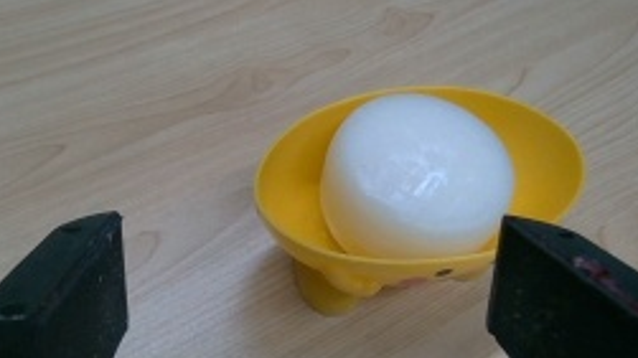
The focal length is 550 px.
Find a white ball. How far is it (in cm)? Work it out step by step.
Pixel: (418, 176)
Opposite edges: (324, 176), (512, 176)
Apparent span = 512 − 324 = 188 px
Physical span ≈ 6.4 cm
Distance = focal length × physical span ÷ apparent span = 550 × 6.4 ÷ 188 = 18.7 cm
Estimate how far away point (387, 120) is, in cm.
19.4
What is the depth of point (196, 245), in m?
0.234
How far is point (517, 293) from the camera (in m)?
0.091
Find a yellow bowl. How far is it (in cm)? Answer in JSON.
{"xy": [341, 278], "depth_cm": 18.5}
